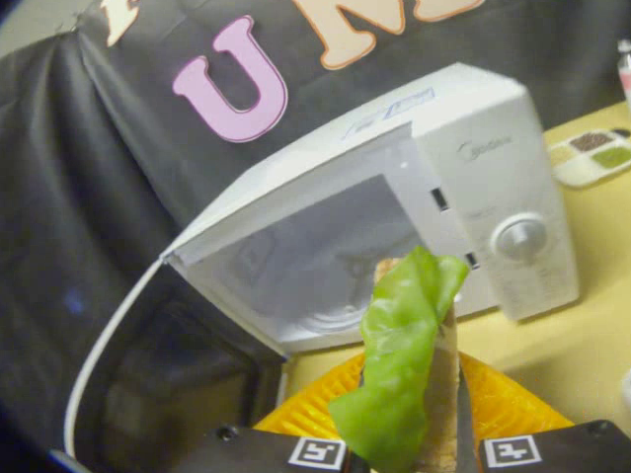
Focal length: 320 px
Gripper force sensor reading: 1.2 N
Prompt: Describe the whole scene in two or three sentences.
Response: A gripper with orange fingers and black-and-white square markers holds a piece of bread-like food with a green leaf on it. Behind it, a white microwave stands open on a yellow surface. A dark cloth with large colorful letters hangs in the background, and a divided tray sits to the right.

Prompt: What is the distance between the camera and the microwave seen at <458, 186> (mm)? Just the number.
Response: 206

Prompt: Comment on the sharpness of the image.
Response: Somewhat soft and slightly blurry.

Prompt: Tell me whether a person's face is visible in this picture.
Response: No, there is no person's face in view.

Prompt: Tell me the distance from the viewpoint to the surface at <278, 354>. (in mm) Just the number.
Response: 452

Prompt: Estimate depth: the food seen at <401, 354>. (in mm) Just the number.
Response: 100

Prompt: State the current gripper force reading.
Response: 1.2 N

